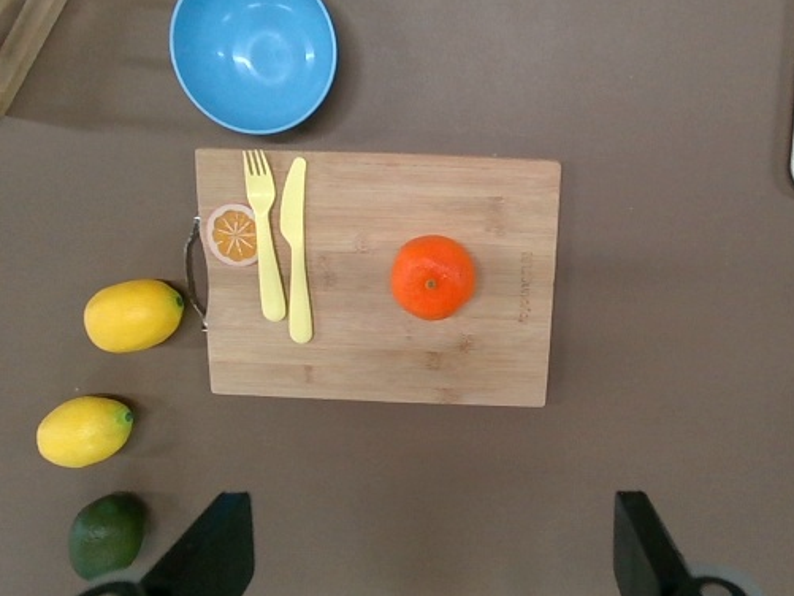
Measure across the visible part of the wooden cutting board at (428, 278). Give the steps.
True size ≈ 32.5 cm
Edge pixels: (208, 270), (553, 284)
Size in pixels = √((553 − 208)² + (284 − 270)²) = 345 px
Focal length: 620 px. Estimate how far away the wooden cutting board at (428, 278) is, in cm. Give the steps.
Distance = focal length × true size / size in pixels = 620 × 32.5 / 345 = 58.4 cm
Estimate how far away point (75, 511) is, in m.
0.648
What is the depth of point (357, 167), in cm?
55.3
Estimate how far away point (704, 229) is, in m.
0.575
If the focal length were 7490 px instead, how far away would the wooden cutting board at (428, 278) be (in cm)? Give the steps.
Distance = focal length × true size / size in pixels = 7490 × 32.5 / 345 = 705.6 cm
